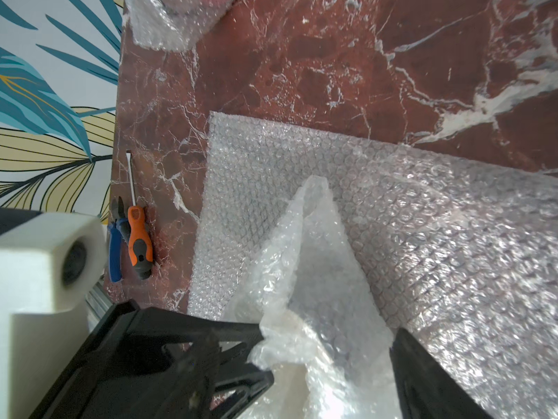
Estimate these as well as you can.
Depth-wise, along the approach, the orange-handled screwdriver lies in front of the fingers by 9.3 inches.
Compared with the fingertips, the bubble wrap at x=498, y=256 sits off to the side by 5.3 inches right.
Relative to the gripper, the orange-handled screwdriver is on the left.
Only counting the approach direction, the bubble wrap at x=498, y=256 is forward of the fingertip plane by 2.7 inches.
